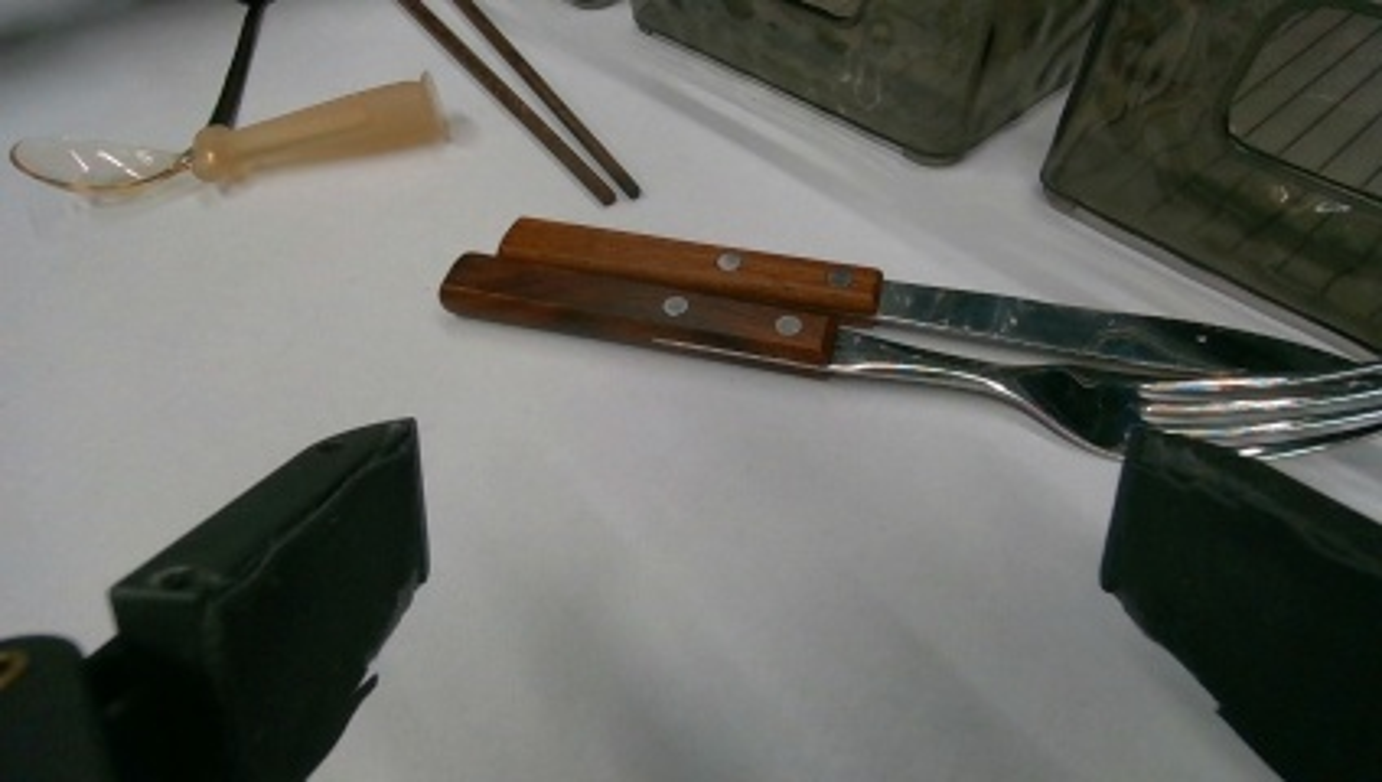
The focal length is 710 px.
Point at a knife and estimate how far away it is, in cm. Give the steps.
Position in the image: (1148, 343)
Endpoints: (505, 236), (1325, 371)
Size in the image = √((1325 − 505)² + (371 − 236)²) = 831 px
Physical size ≈ 18.4 cm
Distance = focal length × physical size ÷ size in the image = 710 × 18.4 ÷ 831 = 15.7 cm
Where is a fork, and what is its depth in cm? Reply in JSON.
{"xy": [1272, 415], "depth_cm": 13.8}
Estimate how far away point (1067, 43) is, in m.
0.21
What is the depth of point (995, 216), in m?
0.19
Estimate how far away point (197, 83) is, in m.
0.28
